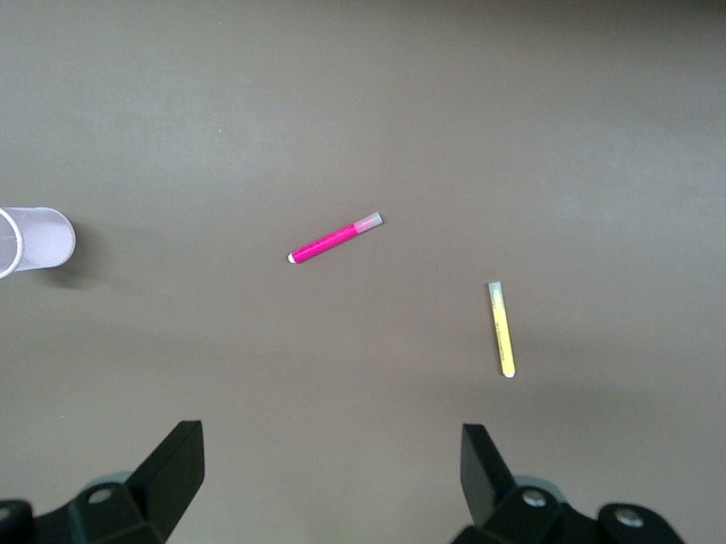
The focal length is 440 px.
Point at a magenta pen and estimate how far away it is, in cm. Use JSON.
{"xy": [336, 240], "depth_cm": 58.1}
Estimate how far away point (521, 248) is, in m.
0.579
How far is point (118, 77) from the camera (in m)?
0.568
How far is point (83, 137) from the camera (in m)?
0.579
